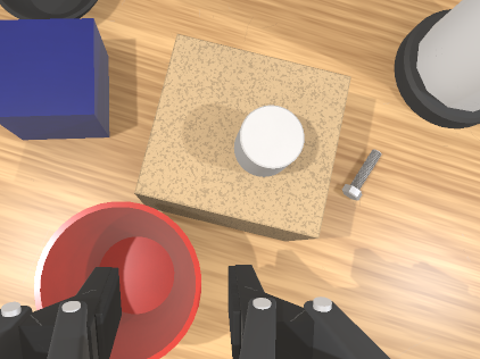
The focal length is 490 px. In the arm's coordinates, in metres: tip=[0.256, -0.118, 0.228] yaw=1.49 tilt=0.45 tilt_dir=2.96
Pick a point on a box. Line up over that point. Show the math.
Box: pixel (209, 130)
Going straight down, the gripper lands at: (179, 269)
Error right in the image: about 0.018 m
Error up in the image: about 0.078 m
Image right, in the arm's axes = (cos(yaw), sin(yaw)) = (cos(1.49), sin(1.49)) = (0.081, 0.997)
Image up, in the arm's axes = (-sin(yaw), cos(yaw)) = (-0.997, 0.081)
Move = error right * image right + error up * image up = 0.018 * (0.081, 0.997) + 0.078 * (-0.997, 0.081) = (-0.076, 0.024) m
New position = tip + move = (0.256, -0.118) + (-0.076, 0.024) = (0.180, -0.094) m
Length of the move = sqrt((-0.076)^2 + 0.024^2) = 0.080 m
Lined up already (within 0.02 m)? 0.080 >= 0.02, so no
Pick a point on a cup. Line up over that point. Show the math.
Cup: pixel (143, 275)
Going straight down, the gripper lands at: (179, 269)
Error right in the image: about -0.026 m
Error up in the image: about -0.005 m
Image right, in the arm's axes = (cos(yaw), sin(yaw)) = (cos(1.49), sin(1.49)) = (0.081, 0.997)
Image up, in the arm's axes = (-sin(yaw), cos(yaw)) = (-0.997, 0.081)
Move = error right * image right + error up * image up = -0.026 * (0.081, 0.997) + (-0.005) * (-0.997, 0.081) = (0.003, -0.026) m
New position = tip + move = (0.256, -0.118) + (0.003, -0.026) = (0.259, -0.144) m
Length of the move = sqrt(0.003^2 + (-0.026)^2) = 0.026 m
Lined up already (within 0.02 m)? 0.026 >= 0.02, so no
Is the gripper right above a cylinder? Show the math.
Cylinder: pixel (269, 141)
Going straight down, the gripper lands at: (179, 269)
Error right in the image: about 0.046 m
Error up in the image: about 0.065 m
Image right, in the arm's axes = (cos(yaw), sin(yaw)) = (cos(1.49), sin(1.49)) = (0.081, 0.997)
Image up, in the arm's axes = (-sin(yaw), cos(yaw)) = (-0.997, 0.081)
Move = error right * image right + error up * image up = 0.046 * (0.081, 0.997) + 0.065 * (-0.997, 0.081) = (-0.061, 0.051) m
New position = tip + move = (0.256, -0.118) + (-0.061, 0.051) = (0.195, -0.067) m
Length of the move = sqrt((-0.061)^2 + 0.051^2) = 0.080 m
Lined up (within 0.02 m)? 0.080 >= 0.02, so no
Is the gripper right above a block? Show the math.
Block: pixel (49, 78)
Going straight down, the gripper lands at: (179, 269)
Error right in the image: about -0.079 m
Error up in the image: about 0.118 m
Image right, in the arm's axes = (cos(yaw), sin(yaw)) = (cos(1.49), sin(1.49)) = (0.081, 0.997)
Image up, in the arm's axes = (-sin(yaw), cos(yaw)) = (-0.997, 0.081)
Move = error right * image right + error up * image up = -0.079 * (0.081, 0.997) + 0.118 * (-0.997, 0.081) = (-0.124, -0.069) m
New position = tip + move = (0.256, -0.118) + (-0.124, -0.069) = (0.132, -0.187) m
Length of the move = sqrt((-0.124)^2 + (-0.069)^2) = 0.142 m
Lined up (within 0.02 m)? 0.142 >= 0.02, so no
